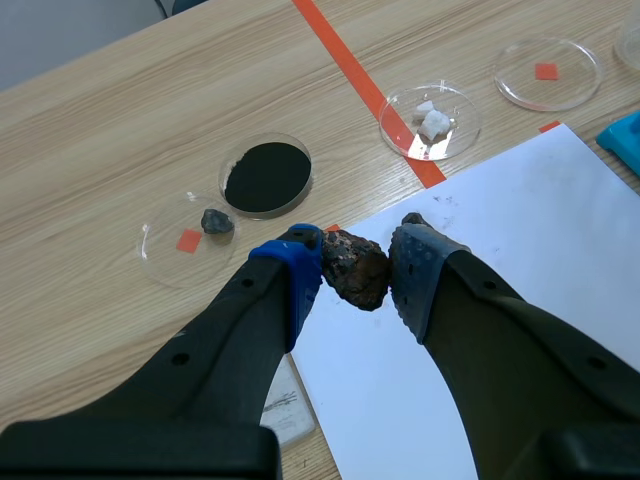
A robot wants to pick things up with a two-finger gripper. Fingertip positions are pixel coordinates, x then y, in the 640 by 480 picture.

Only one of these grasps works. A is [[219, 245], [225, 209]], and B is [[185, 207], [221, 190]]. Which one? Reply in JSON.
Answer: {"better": "A", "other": "misses"}

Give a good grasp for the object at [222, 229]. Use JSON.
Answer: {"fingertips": [[198, 243], [239, 211]]}

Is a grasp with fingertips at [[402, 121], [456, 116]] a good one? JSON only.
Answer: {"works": true}

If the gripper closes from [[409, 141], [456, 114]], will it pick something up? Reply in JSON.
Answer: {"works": true}

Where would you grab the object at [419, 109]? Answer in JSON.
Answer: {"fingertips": [[409, 140], [447, 109]]}

